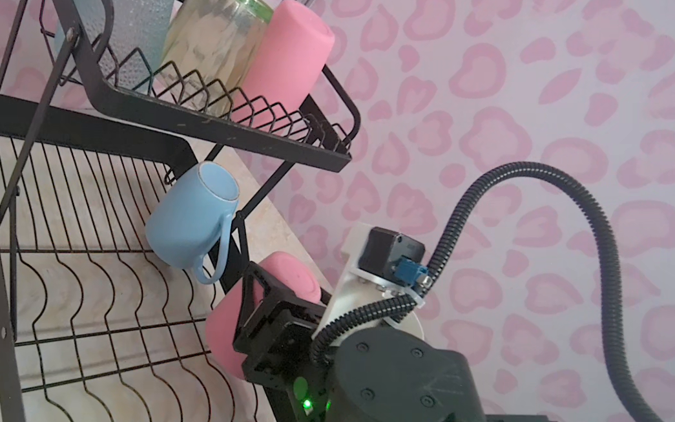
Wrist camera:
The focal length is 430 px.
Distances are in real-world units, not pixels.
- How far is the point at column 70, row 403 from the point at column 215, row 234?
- 22.2 centimeters
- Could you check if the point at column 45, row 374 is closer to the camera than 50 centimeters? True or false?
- true
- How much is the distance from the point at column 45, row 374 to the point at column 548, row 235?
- 66.9 centimeters
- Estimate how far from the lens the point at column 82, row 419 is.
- 30.8 centimeters
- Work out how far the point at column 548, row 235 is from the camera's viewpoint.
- 71.7 centimeters
